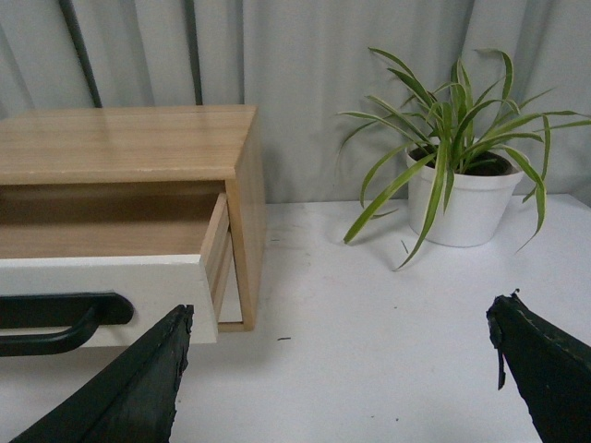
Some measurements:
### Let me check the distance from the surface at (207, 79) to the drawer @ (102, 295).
42.7 centimeters

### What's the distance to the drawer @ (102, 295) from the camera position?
24.0 centimeters

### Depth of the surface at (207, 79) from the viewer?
56.8 centimeters

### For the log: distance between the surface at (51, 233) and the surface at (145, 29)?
32.2 centimeters

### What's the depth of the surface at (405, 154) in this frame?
57.4 centimeters

